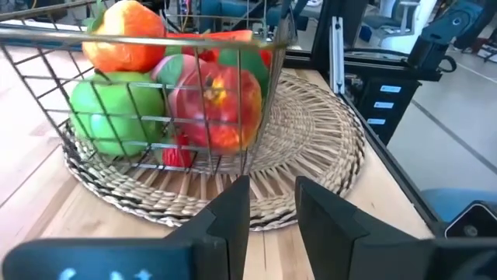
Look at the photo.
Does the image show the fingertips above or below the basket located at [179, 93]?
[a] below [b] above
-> a
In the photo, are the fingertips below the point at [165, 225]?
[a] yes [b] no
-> b
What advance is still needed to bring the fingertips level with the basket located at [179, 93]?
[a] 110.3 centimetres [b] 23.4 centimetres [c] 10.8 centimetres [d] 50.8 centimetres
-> c
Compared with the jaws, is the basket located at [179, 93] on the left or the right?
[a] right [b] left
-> b
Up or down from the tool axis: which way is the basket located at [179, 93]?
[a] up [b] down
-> a
